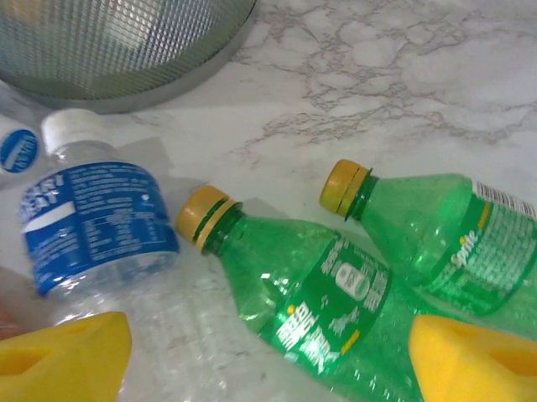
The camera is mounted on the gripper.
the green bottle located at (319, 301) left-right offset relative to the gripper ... 0.019 m to the right.
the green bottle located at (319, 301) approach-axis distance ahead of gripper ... 0.030 m.
